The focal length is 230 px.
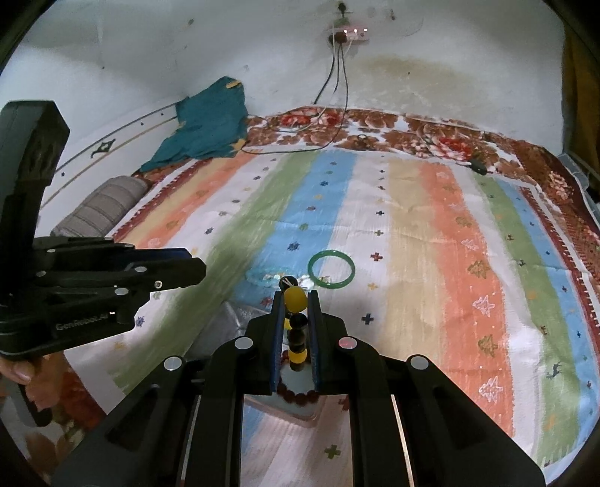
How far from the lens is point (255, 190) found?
565 mm

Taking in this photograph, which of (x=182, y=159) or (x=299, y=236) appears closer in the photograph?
(x=299, y=236)

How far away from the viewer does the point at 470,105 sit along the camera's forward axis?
2.128ft

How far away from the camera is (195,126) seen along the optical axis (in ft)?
2.74

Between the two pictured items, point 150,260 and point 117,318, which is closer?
point 117,318

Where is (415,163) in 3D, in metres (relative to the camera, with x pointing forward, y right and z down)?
(0.617, 0.357, -0.251)

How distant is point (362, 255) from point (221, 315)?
23.7 cm

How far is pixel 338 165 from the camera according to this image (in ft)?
2.06

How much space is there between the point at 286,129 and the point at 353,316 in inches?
33.35

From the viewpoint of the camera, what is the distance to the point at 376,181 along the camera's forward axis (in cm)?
54.5

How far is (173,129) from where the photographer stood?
1028mm

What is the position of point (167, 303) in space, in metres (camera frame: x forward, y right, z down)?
(0.320, -0.212, 0.095)

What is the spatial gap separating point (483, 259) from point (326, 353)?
0.41 m

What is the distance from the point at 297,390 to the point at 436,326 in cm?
19.7

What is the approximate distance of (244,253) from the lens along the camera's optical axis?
0.40 meters

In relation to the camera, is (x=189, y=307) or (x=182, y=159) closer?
(x=189, y=307)

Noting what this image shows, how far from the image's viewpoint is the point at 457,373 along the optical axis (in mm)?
201
